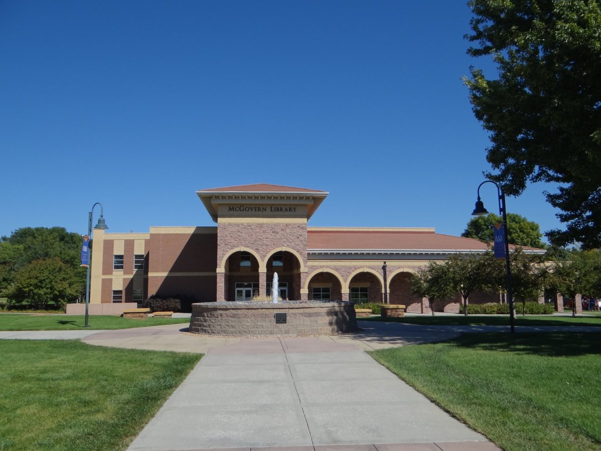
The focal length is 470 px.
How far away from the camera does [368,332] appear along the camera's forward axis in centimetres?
1714

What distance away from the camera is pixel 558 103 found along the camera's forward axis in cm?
1131

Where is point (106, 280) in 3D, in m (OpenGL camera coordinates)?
(-18.35, -5.15, -44.52)

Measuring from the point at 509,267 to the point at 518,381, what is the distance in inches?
348

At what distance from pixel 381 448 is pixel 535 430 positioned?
196 centimetres

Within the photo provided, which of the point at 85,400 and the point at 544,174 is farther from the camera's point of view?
the point at 544,174

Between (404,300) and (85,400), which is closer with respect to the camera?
(85,400)

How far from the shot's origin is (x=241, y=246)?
118 feet

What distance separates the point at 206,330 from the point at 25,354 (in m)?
5.96

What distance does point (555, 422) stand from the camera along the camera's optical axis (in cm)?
586

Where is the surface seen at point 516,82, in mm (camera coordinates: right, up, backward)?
(6317, 4177, -13684)

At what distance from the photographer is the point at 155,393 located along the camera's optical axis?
25.7 feet

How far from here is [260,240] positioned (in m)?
36.0

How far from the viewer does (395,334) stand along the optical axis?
53.8 ft

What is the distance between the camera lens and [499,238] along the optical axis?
16.1 meters

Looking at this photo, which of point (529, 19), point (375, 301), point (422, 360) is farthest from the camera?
point (375, 301)

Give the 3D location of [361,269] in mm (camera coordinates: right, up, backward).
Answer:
(5072, -3647, -38727)

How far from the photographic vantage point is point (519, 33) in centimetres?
1253

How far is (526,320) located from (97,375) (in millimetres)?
21163

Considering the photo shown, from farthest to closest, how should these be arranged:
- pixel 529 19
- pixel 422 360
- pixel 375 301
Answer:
pixel 375 301
pixel 529 19
pixel 422 360

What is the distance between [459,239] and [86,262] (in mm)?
33352

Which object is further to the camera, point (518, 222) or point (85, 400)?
point (518, 222)

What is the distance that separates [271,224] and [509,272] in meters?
22.4
